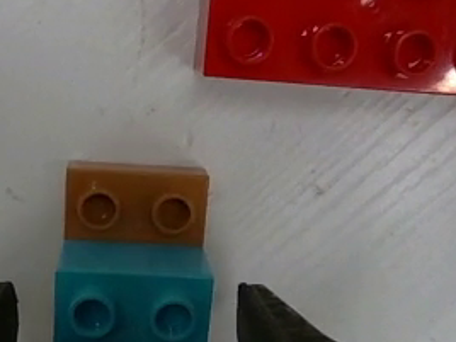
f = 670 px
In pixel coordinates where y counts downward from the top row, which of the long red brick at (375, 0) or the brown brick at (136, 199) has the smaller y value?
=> the long red brick
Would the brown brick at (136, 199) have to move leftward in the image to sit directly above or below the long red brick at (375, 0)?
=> no
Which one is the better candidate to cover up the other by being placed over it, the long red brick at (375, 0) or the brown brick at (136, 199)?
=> the long red brick
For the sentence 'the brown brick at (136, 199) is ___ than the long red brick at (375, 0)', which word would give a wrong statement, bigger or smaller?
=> bigger
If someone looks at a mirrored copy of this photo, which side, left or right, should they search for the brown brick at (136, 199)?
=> right
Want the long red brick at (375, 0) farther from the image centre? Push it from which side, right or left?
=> left
